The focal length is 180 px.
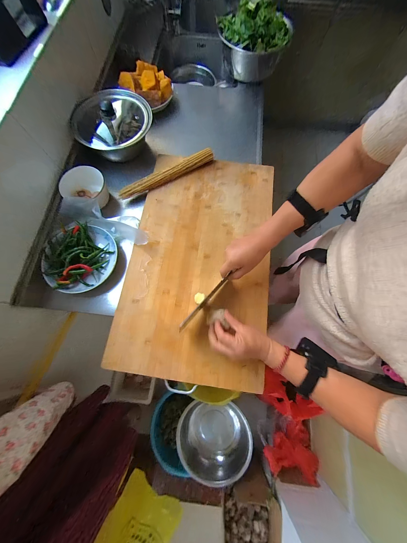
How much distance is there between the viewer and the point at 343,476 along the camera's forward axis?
85.3 centimetres

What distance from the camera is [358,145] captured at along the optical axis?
27.1 cm

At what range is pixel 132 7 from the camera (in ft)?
2.462

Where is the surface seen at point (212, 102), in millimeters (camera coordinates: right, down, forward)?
(35, -632, 690)

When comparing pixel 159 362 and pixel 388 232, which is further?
pixel 159 362

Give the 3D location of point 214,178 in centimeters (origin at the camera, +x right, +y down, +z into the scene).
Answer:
(3.4, -29.6, 58.9)

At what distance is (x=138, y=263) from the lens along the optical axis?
0.515 m

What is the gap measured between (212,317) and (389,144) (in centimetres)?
38.3

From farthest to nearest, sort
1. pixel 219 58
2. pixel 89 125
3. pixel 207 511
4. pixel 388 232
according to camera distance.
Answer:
pixel 207 511
pixel 219 58
pixel 89 125
pixel 388 232

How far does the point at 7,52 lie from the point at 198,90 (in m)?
0.539

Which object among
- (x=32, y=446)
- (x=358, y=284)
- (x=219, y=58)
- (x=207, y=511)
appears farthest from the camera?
(x=207, y=511)

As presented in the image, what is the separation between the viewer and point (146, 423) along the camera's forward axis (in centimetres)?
105.5

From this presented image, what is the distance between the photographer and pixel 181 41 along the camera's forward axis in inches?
32.99

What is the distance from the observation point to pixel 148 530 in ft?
1.610

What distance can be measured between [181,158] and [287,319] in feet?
2.003

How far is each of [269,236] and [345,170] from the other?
6.02 inches

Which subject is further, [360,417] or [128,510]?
[128,510]

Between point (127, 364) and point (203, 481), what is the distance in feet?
2.654

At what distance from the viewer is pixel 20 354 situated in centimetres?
46.0

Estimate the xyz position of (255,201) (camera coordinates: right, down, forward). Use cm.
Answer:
(15.9, -21.2, 56.0)

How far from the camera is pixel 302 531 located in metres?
0.656

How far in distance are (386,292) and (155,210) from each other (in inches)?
21.16

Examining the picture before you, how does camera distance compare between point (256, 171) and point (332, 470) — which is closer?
point (256, 171)
